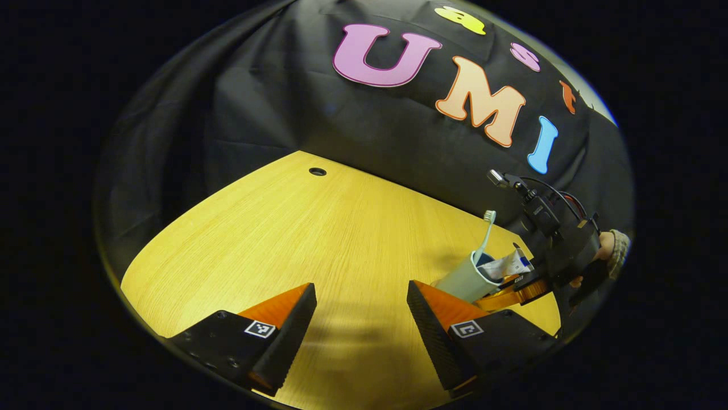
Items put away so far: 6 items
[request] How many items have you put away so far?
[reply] 6 items
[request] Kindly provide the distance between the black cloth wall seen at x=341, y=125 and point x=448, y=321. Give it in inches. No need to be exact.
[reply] roughly 24 in
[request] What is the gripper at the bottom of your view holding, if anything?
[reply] It isn't holding anything; its jaws are open and empty.
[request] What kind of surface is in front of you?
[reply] It is a light wooden tabletop.
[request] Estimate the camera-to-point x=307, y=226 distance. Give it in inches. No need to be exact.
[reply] About 13 in from the camera.
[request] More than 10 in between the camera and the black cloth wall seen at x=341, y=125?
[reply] yes
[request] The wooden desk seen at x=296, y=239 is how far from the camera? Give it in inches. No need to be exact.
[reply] Looks like 11 in.
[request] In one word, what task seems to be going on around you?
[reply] Tidying
